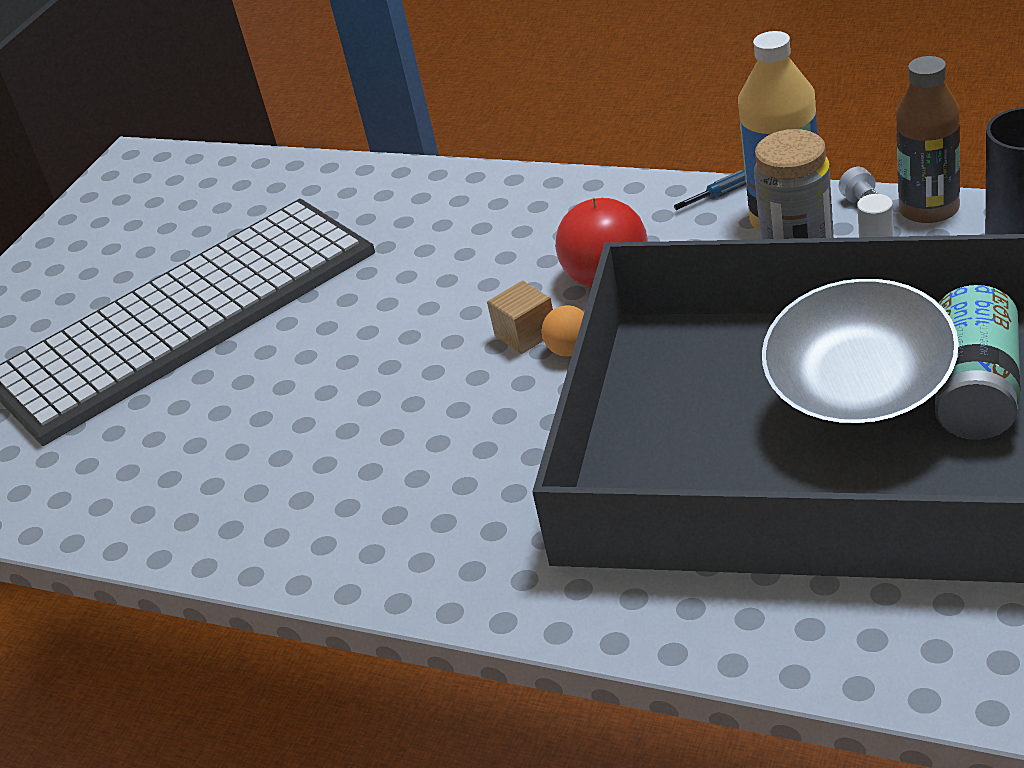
**How far is the bottle near 928,144 from where the picture was taken? I need it in centimeters. Use a full sentence.**
In camera coordinates, the bottle near 928,144 has a depth of 136 centimetres.

**In terms of depth, which comes first from the camera: point 120,187 or the jar near 793,186? Use a full sentence.**
Between the jar near 793,186 and point 120,187, the nearer to the camera turns out to be the jar near 793,186.

**please estimate depth for the keyboard near 175,318
I need it in centimeters. Use a full sentence.**
The distance between the lens and the keyboard near 175,318 is 147 centimetres.

**Which sits further from the lens, the ball near 562,329 or point 830,164? Use a full sentence.**
Measured from the camera, the farther of point 830,164 and the ball near 562,329 is point 830,164.

**Between point 321,144 and point 16,410, which is further from where the shot was taken? Use a full sentence.**
In this photo, of point 16,410 and point 321,144, the more distant one is point 321,144.

**From this vantage point, how far off is point 428,759? I need it in centimeters. Tell me briefly.**
Looking through the camera, point 428,759 is about 199 centimetres away.

